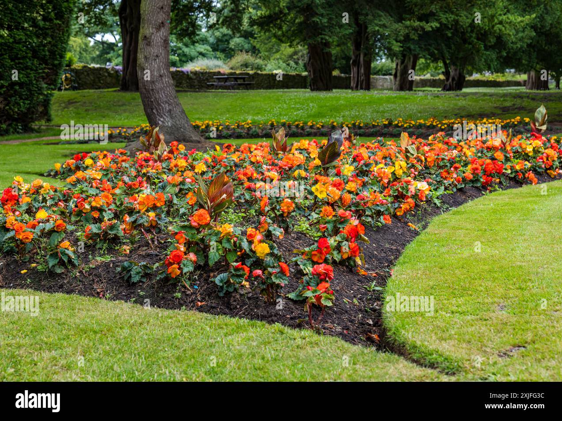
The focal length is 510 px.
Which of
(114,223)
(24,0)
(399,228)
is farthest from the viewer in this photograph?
(24,0)

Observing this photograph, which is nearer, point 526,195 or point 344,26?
point 526,195

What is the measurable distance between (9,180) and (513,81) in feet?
183

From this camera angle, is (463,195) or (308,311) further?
(463,195)

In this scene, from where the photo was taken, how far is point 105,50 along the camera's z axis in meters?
51.8

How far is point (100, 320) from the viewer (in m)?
3.06

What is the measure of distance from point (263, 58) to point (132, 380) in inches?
1769

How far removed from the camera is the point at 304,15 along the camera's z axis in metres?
22.9

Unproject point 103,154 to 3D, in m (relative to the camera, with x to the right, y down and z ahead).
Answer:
(-2.42, -0.76, 6.97)

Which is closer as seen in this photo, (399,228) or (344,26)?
(399,228)

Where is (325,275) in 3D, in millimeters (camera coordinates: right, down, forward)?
(274, 403, 3139)

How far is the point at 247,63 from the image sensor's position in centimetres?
4299

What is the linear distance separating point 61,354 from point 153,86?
320 inches

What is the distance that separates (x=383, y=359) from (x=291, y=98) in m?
19.2

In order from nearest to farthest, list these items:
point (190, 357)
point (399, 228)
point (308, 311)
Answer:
point (190, 357) < point (308, 311) < point (399, 228)

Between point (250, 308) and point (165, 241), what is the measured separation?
1.21 m

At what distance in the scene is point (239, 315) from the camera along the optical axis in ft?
10.6

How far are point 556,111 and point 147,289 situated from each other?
15.3 metres

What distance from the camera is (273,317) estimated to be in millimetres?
3158

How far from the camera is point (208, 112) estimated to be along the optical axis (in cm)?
1918

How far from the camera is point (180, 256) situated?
10.9 feet

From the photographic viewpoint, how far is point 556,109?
15558mm

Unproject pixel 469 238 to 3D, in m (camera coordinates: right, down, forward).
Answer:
(1.71, 0.25, 4.62)
